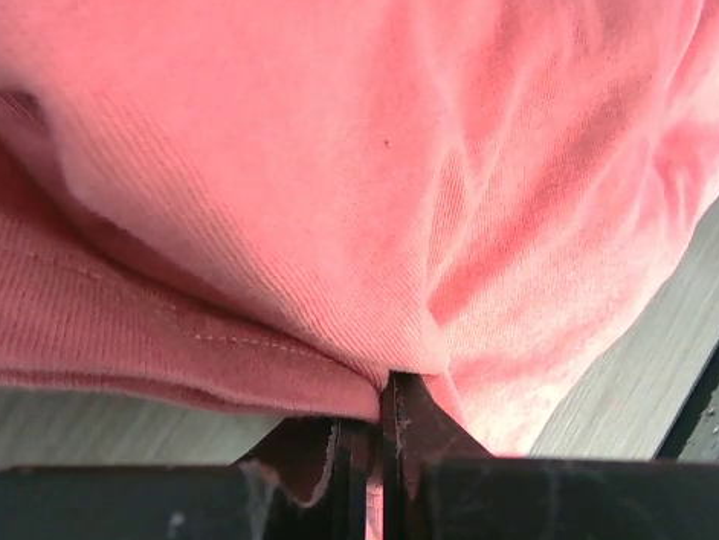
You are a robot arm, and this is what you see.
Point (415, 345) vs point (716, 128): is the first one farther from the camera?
No

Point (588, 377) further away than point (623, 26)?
Yes

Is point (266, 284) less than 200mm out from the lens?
Yes

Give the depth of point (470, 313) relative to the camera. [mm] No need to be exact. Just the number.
154

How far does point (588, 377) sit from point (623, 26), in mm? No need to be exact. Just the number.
149

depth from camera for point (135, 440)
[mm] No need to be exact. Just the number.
129

